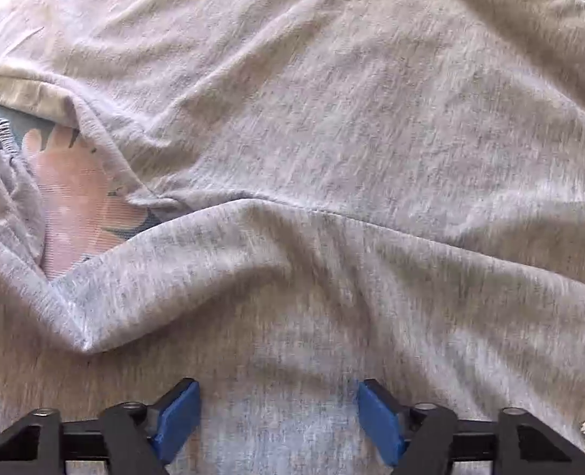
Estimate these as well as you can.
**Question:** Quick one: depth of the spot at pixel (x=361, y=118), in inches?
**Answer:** 7.3

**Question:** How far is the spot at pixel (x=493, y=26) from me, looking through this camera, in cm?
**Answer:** 19.1

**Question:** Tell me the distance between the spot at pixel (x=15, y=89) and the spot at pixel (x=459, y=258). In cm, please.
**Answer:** 30.2

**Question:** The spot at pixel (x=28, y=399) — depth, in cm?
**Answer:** 14.8

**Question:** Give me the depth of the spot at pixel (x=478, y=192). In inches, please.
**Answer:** 6.4

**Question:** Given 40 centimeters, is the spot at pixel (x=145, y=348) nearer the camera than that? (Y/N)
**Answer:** Y.

